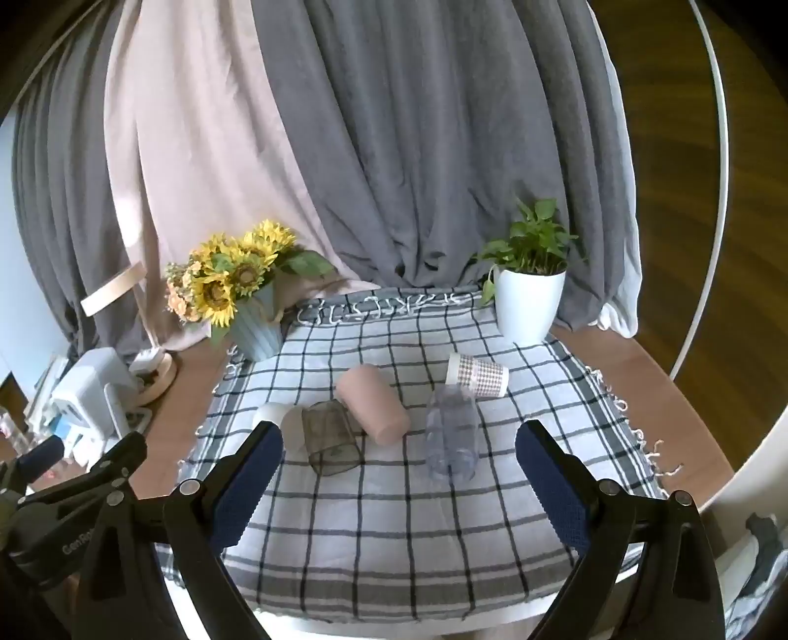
- So how long's the pink cup at (365, 392) in cm? A rough figure will do. Answer in a sentence.
- A ruler laid along the pink cup at (365, 392) would read about 12 centimeters.
- With the gripper opened to 10 centimeters, will the pink cup at (365, 392) fit between the fingers? (Y/N)
- Y
- which is deeper the checked cloth or the sunflower pot at (255, 330)
Answer in a sentence.
- Checking the checked cloth against the sunflower pot at (255, 330), the farther from the camera turns out to be the sunflower pot.
- What is the direct line distance between the checked cloth at (376, 541) and the sunflower pot at (255, 330) in cm? A rough figure will do. Answer in a sentence.
- The real-world distance between the checked cloth at (376, 541) and the sunflower pot at (255, 330) is approximately 45 centimeters.
